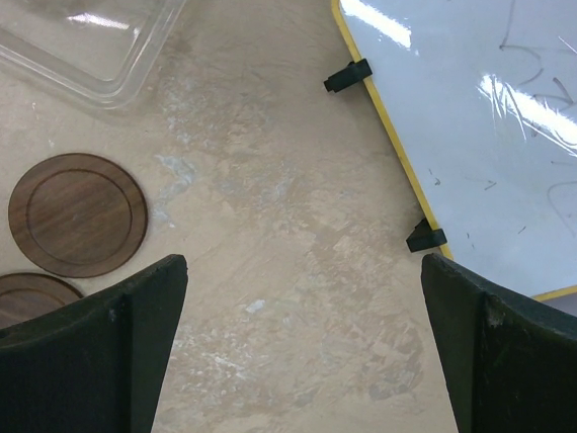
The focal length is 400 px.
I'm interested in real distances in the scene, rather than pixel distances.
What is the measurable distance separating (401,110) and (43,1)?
263 mm

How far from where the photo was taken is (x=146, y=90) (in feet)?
0.967

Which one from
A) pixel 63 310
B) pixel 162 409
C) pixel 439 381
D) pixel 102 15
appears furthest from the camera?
pixel 439 381

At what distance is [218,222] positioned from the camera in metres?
0.316

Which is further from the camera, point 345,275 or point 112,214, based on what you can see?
point 345,275

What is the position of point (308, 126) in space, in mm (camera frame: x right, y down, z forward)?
(16, -73, 323)

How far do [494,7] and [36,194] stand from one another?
13.36 inches

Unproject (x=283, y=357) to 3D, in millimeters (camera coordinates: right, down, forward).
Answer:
(-4, 121, 340)

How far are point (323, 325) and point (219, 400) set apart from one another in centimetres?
10.7

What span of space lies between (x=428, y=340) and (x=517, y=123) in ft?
0.681

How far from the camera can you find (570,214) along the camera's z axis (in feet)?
0.963

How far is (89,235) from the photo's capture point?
11.52 inches

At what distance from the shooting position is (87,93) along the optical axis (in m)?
0.287

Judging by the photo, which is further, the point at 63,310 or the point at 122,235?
the point at 122,235

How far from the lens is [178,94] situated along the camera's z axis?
0.983 ft

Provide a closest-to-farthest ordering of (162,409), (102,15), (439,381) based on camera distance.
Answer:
1. (102,15)
2. (162,409)
3. (439,381)

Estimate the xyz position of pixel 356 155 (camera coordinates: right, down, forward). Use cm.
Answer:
(5.8, -5.2, 33.4)

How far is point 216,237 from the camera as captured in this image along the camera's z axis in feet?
1.039

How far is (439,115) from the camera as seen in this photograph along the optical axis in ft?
0.969

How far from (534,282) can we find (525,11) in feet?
0.683

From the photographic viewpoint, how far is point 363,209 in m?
0.340

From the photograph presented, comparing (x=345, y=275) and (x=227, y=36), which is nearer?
(x=227, y=36)

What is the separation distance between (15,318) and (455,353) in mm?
300
